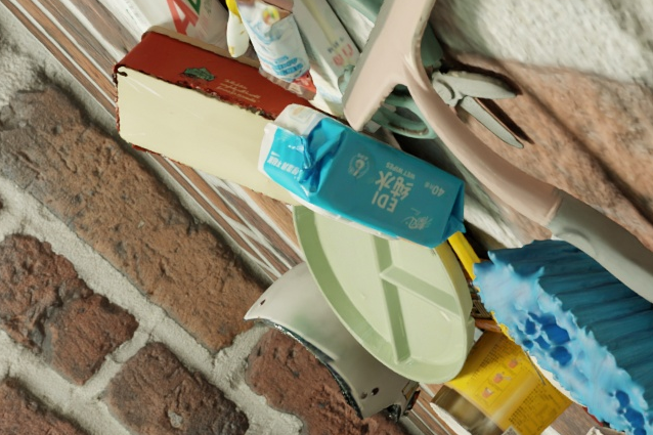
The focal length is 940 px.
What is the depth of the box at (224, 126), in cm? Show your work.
Opposite edges: (118, 132), (297, 200)
Actual size ≈ 15.0 cm
Size in the image = √((297 - 118)² + (200 - 132)²) = 191 px
Depth = focal length · actual size / size in the image = 940 · 15.0 / 191 = 73.8 cm
